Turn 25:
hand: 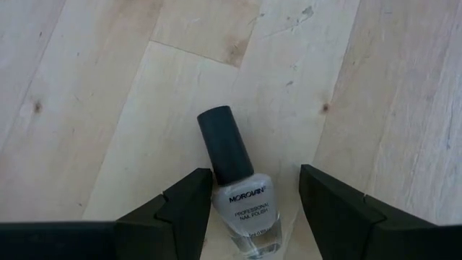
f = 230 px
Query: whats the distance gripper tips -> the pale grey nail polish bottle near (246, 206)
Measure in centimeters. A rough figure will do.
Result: 3 cm
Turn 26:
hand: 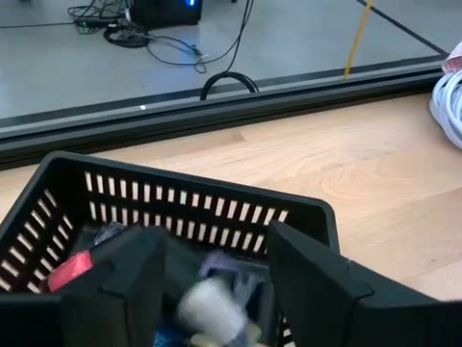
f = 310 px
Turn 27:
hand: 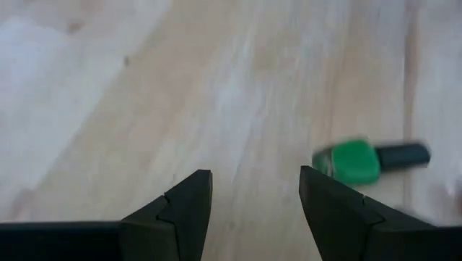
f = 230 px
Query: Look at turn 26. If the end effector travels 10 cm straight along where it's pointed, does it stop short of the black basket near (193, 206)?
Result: Nope
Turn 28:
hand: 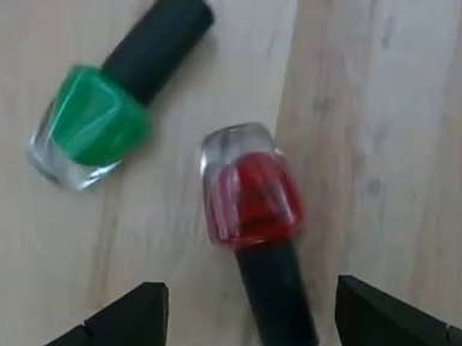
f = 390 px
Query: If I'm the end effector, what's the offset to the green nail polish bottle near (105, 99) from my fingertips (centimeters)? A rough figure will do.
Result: 4 cm left; 5 cm up; 1 cm forward
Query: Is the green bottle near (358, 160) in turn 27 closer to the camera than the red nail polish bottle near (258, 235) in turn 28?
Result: Nope
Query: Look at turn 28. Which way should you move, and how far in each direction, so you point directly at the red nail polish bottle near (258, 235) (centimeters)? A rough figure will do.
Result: 0 cm right; 2 cm up
